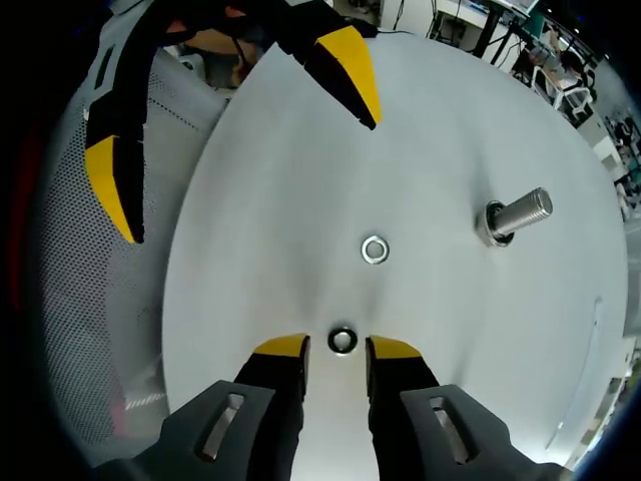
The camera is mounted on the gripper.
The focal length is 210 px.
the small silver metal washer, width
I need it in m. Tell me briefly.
0.018 m or so.
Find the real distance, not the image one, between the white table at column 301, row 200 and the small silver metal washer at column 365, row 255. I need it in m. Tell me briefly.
About 0.057 m, straight-line.
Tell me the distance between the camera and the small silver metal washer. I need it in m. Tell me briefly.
0.135 m or so.
